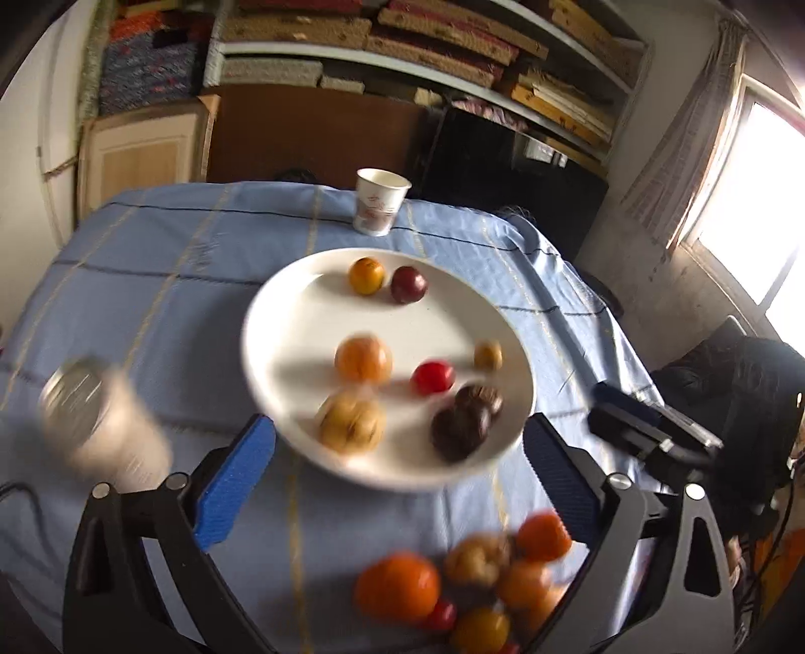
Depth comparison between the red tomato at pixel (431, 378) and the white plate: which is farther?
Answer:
It's the white plate.
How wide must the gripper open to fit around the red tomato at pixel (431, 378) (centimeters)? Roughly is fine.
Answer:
It's about 4 centimeters across.
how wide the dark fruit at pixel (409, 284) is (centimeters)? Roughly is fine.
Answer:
Just about 4 centimeters.
